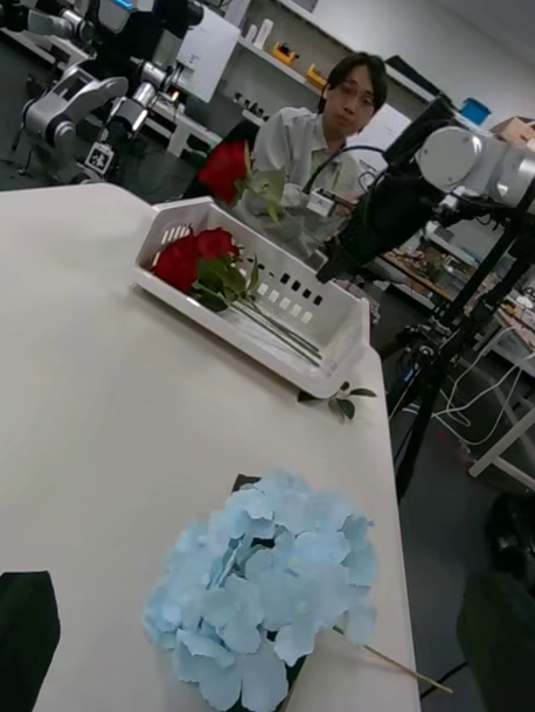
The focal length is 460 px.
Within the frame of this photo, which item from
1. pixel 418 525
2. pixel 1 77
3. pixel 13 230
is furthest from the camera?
pixel 1 77

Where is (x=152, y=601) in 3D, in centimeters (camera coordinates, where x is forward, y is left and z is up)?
(32.3, 8.2, -17.6)

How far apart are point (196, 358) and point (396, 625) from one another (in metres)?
0.38

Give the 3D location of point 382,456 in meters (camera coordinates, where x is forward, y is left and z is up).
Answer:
(0.676, -0.169, -0.149)

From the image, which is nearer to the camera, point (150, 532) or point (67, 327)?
point (150, 532)

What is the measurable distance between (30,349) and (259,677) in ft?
1.20

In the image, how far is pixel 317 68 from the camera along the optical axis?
16.600 ft

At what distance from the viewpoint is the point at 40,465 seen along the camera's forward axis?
36.6 cm

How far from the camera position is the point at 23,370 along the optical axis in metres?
0.44

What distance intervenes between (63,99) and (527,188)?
75.98 inches

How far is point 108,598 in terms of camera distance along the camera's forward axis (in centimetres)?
31.2

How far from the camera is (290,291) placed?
88.0cm

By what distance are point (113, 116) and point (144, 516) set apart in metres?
1.90

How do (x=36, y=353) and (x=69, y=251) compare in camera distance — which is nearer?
(x=36, y=353)

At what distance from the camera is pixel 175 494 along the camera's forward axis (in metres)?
0.42

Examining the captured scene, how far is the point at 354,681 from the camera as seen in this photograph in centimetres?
36.1

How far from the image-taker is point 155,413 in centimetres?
49.0

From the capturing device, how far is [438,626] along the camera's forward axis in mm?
1565

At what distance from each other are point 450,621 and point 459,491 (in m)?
0.88

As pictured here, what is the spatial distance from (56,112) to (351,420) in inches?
71.96

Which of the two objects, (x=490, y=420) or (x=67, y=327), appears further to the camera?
(x=490, y=420)

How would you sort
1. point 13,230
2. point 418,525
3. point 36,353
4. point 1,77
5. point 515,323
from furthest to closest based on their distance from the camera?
point 1,77 → point 515,323 → point 418,525 → point 13,230 → point 36,353

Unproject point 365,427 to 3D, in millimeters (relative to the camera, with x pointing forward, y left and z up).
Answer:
(722, -153, -113)
